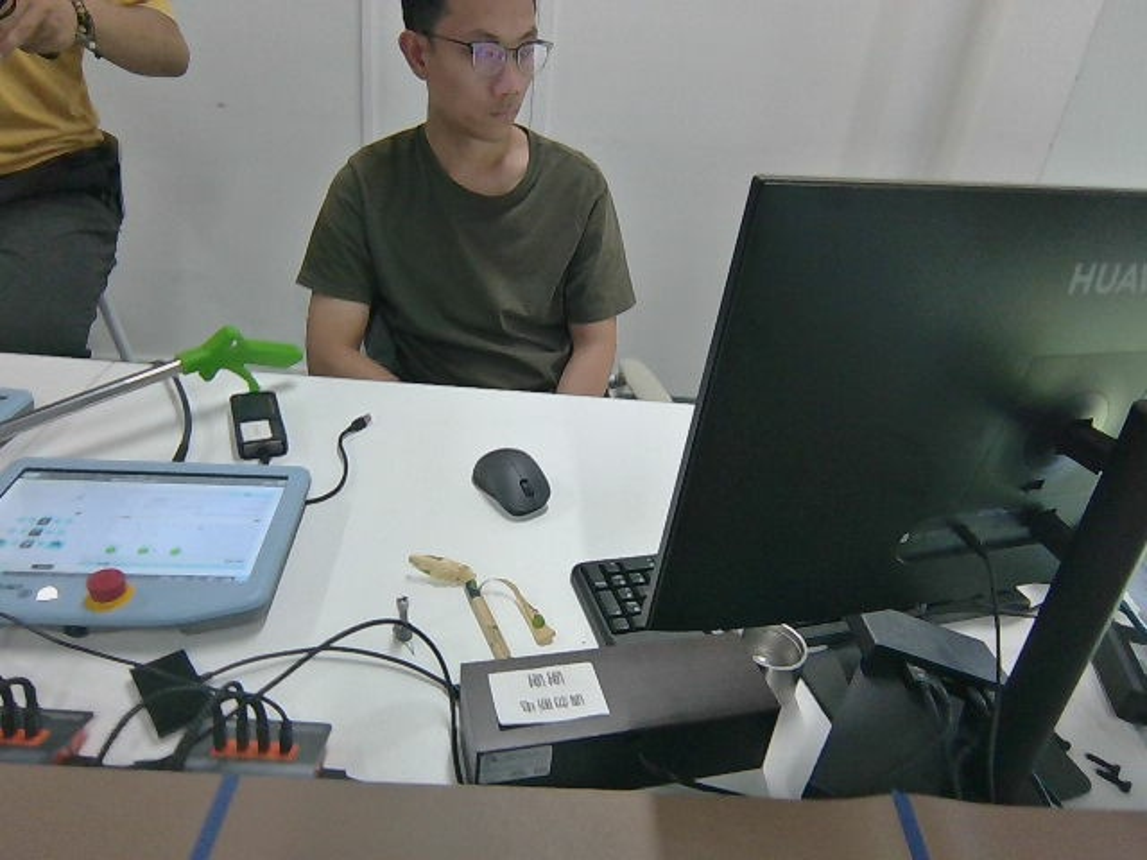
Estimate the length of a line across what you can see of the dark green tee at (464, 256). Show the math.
True size ≈ 49.6 cm
Edges: (309, 245), (626, 268)
Size in the image = sqrt((626 - 309)^2 + (268 - 245)^2) = 318 px
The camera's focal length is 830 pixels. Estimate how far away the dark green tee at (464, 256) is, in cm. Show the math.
Depth = focal length * true size / size in the image = 830 * 49.6 / 318 = 129.5 cm
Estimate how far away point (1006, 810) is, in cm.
50.4
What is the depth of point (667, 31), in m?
2.047
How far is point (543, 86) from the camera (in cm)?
209.9
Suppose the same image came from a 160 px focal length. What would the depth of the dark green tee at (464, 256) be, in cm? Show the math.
Depth = focal length * true size / size in the image = 160 * 49.6 / 318 = 25.0 cm
